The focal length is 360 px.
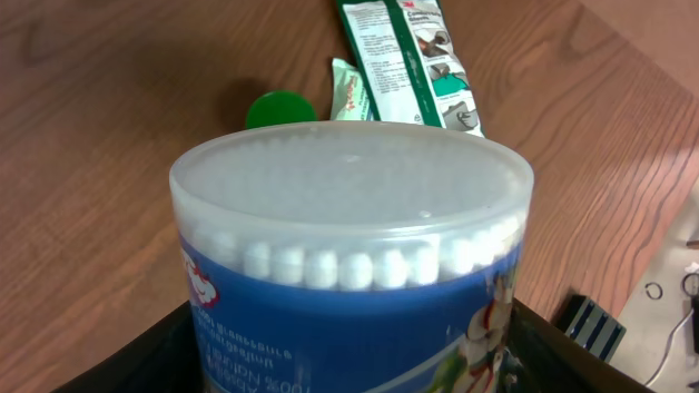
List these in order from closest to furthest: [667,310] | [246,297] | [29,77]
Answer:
1. [246,297]
2. [29,77]
3. [667,310]

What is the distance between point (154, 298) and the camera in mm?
364

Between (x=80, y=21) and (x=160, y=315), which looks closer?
(x=160, y=315)

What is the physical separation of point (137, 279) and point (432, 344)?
0.386 metres

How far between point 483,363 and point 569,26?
0.584 metres

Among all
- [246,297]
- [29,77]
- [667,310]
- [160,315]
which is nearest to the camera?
[246,297]

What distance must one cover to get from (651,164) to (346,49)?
1.409 ft

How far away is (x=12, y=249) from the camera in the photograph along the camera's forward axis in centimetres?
35.4

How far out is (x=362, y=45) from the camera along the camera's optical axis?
42.5 cm

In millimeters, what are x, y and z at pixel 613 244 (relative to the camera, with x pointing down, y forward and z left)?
(59, 450, -329)

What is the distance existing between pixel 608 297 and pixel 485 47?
34.8 cm

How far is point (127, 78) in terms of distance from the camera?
40.4 cm

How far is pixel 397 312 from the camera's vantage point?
0.060 meters

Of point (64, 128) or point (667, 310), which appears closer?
point (64, 128)

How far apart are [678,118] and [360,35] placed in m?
0.455

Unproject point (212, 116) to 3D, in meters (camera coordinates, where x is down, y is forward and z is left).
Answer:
(-0.092, 0.409, 0.157)

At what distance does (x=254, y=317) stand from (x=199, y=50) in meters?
0.440

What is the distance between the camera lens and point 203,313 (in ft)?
0.228

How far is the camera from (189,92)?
0.411 meters

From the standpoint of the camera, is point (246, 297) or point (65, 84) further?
point (65, 84)

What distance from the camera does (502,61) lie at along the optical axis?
1.567 ft

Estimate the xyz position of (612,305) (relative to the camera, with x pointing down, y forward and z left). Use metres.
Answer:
(0.131, 0.434, -0.316)

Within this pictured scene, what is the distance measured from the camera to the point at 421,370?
6.3 centimetres
